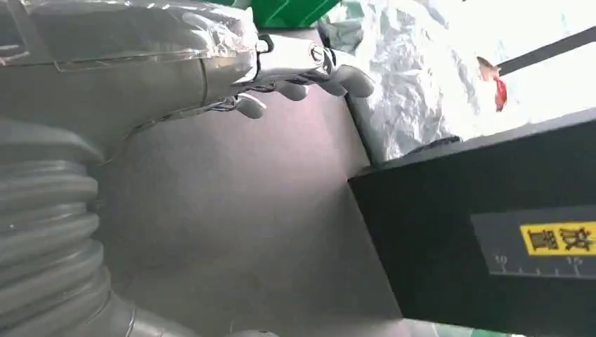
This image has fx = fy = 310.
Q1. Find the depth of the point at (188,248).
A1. about 17.4 cm

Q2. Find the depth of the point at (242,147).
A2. about 21.5 cm

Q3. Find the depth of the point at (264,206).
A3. about 21.7 cm

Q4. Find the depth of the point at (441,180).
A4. about 23.5 cm

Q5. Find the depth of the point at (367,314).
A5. about 26.9 cm

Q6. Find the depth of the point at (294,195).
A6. about 23.9 cm

